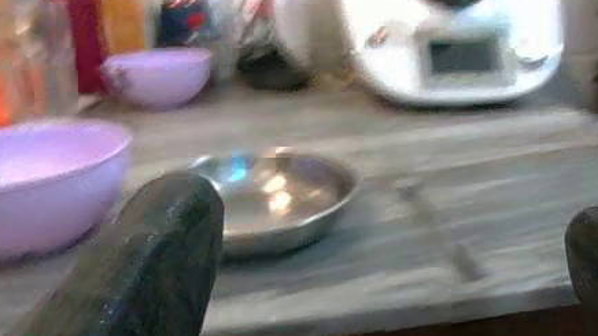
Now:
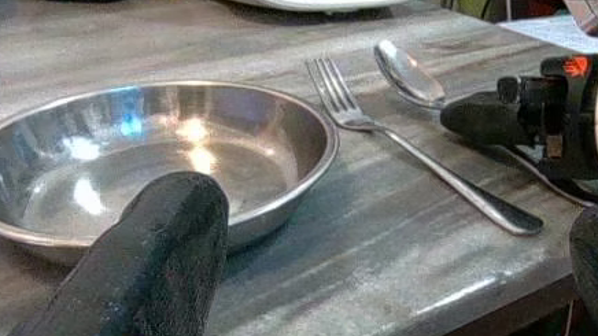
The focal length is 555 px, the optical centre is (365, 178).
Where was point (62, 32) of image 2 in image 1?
[250, 111]
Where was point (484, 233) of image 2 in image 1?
[439, 272]
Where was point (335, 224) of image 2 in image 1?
[341, 251]
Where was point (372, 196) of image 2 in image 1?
[378, 239]
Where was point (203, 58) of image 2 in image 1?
[331, 135]
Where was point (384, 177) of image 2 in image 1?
[397, 228]
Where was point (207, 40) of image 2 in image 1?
[343, 122]
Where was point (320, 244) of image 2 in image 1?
[323, 261]
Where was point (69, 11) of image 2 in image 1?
[262, 97]
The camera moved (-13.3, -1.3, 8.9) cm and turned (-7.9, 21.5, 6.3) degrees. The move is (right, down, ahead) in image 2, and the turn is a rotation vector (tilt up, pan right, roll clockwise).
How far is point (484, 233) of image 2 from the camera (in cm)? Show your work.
In image 1: (439, 272)
Lens distortion: small
Corrected for the turn = (439, 272) rotated by (7.9, -21.5, -6.3) degrees = (234, 198)
Disparity in x = 234 - 484 = -250 px
Pixels from centre = 234 - 365 = -131 px
Depth = (focal length × move right - pixels from centre × move ahead) / disparity = (555 × (-13.3) - (-131) × 8.9) / (-250) = (-7381.5 - (-1165.9)) / (-250) = -6215.6 / (-250) = 24.9 cm
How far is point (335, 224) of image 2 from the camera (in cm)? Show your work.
In image 1: (341, 251)
Lens distortion: small
Corrected for the turn = (341, 251) rotated by (7.9, -21.5, -6.3) degrees = (124, 191)
Disparity in x = 124 - 335 = -211 px
Pixels from centre = 124 - 365 = -241 px
Depth = (focal length × move right - pixels from centre × move ahead) / disparity = (555 × (-13.3) - (-241) × 8.9) / (-211) = (-7381.5 - (-2144.9)) / (-211) = -5236.6 / (-211) = 24.8 cm
